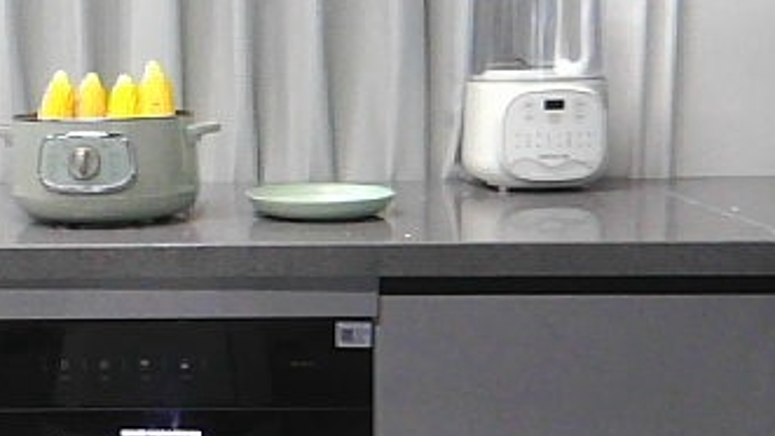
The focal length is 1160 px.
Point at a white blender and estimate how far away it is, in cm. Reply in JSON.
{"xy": [537, 87], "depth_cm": 170.8}
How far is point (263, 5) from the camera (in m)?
1.91
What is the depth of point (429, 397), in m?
1.36
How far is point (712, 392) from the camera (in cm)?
135.1
